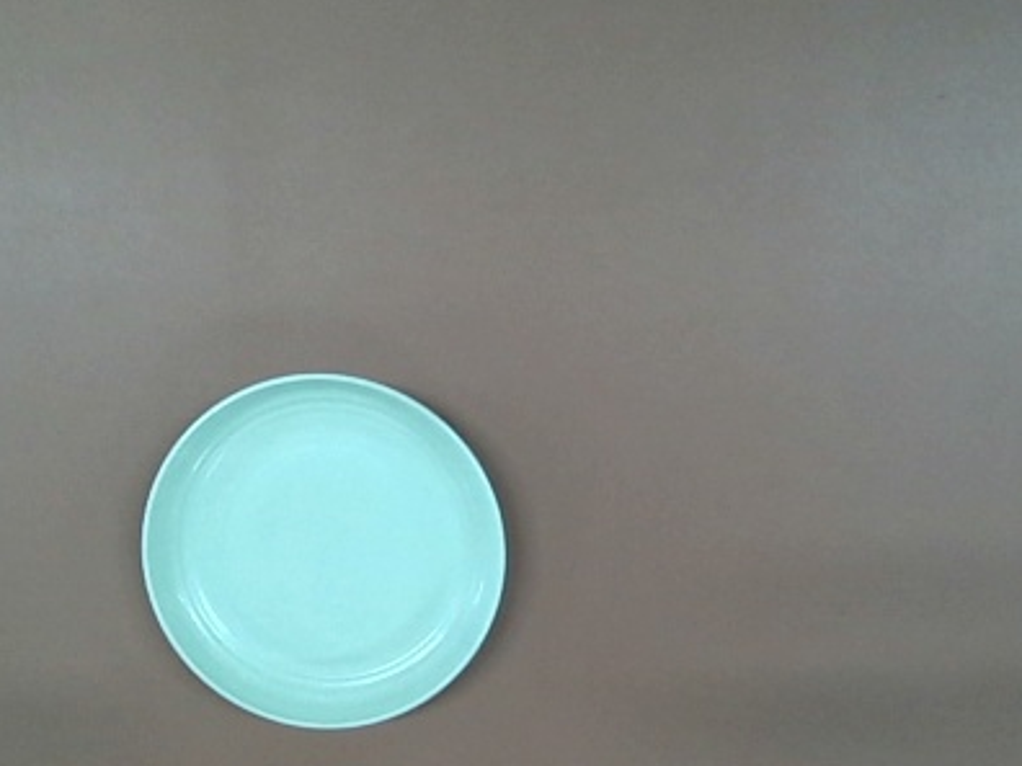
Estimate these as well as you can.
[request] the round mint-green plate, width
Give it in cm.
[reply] approximately 19.8 cm
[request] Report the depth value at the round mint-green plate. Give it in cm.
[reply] approximately 56.0 cm
